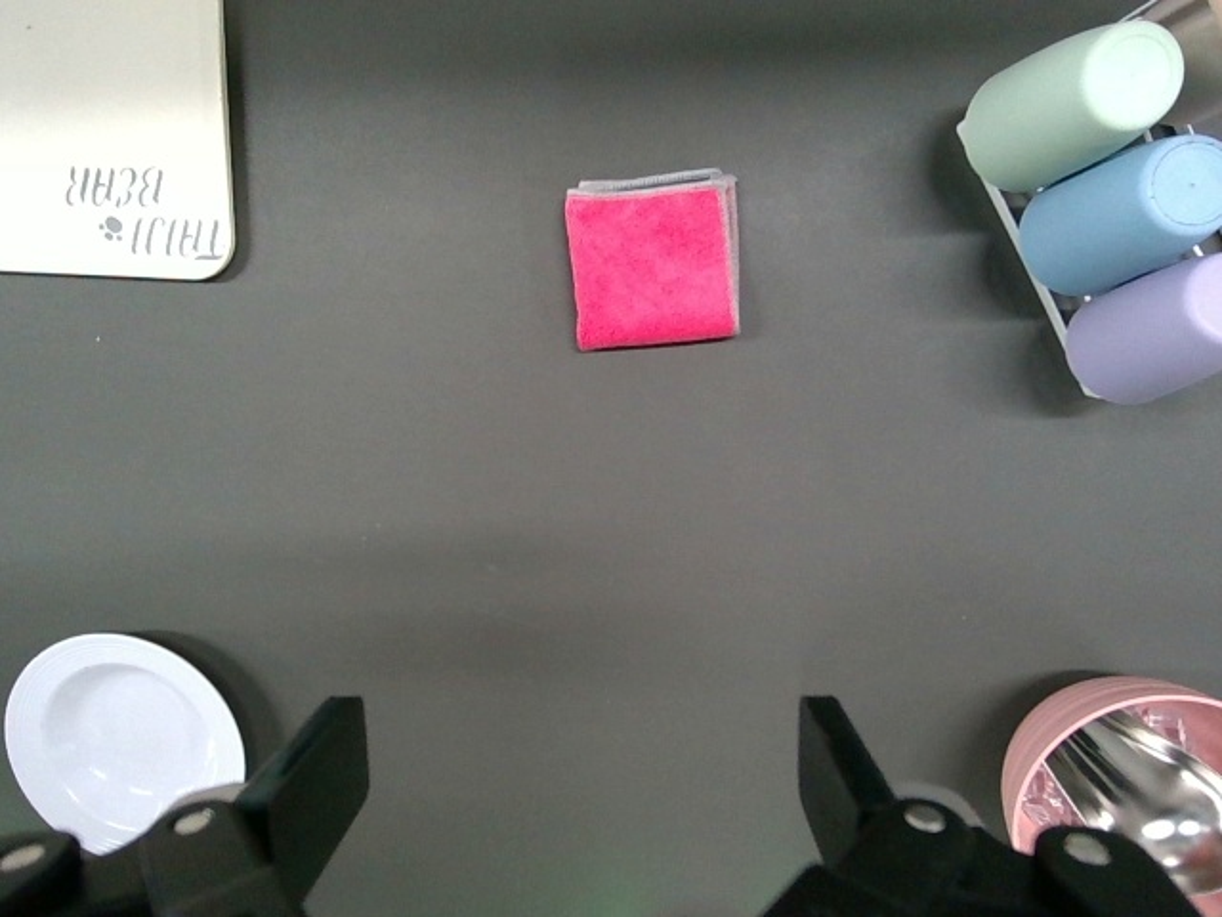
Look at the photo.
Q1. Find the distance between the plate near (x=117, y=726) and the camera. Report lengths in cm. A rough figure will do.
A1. 67 cm

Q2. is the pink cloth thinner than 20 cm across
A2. yes

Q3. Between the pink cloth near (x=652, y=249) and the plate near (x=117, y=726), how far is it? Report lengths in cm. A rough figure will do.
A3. 64 cm

